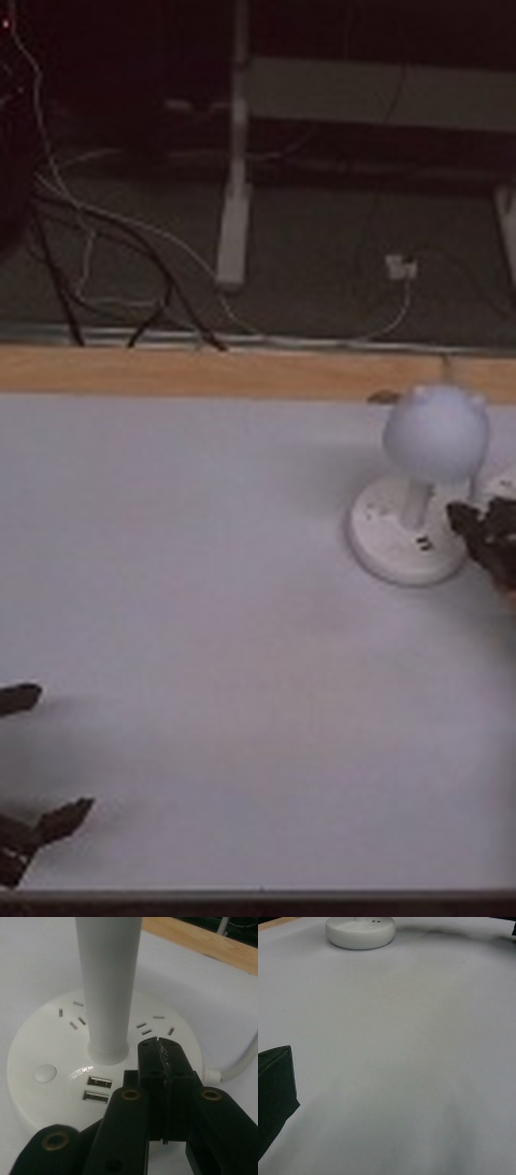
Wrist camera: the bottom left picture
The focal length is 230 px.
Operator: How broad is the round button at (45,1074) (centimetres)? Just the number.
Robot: 1.2
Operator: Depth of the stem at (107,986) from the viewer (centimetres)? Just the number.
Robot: 9.3
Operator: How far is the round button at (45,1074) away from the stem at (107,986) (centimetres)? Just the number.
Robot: 6.4
